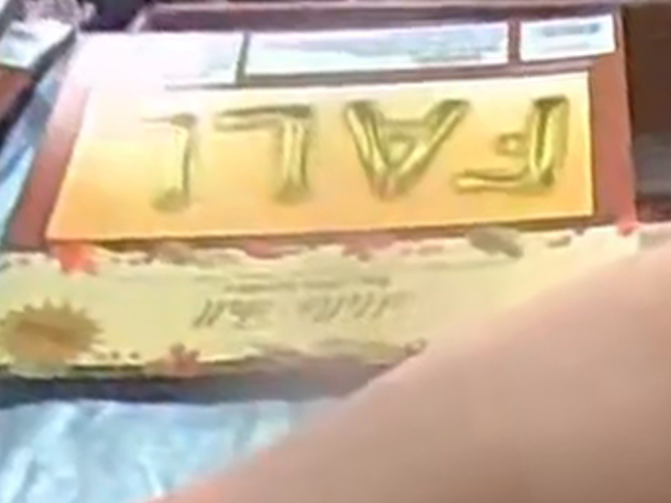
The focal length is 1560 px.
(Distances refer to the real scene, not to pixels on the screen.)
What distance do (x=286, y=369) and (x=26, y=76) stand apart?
0.175 m

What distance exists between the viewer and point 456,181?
18.95 inches

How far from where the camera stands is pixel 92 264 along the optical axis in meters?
0.480

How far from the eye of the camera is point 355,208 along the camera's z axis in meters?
0.487

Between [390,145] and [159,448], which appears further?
[390,145]

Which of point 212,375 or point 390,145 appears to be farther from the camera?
point 390,145

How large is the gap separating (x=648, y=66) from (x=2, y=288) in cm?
97.5

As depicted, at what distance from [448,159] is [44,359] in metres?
0.137

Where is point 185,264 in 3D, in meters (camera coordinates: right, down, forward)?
(-0.045, 0.004, 0.477)

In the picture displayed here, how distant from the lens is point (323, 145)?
0.511 m

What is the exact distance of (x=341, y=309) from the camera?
45.2 centimetres

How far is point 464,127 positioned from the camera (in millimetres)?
502

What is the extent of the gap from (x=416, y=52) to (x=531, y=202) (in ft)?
0.303

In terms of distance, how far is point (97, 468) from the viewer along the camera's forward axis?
1.431ft

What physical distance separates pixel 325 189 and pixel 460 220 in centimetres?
4.9

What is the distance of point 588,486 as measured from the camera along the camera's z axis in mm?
330

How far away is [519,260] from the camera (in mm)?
454

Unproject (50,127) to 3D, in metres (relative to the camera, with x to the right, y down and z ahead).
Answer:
(-0.096, -0.042, 0.541)

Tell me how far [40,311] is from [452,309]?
0.121m

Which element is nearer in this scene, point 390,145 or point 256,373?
point 256,373

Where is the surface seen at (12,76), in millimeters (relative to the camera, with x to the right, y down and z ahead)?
(-112, -61, 557)
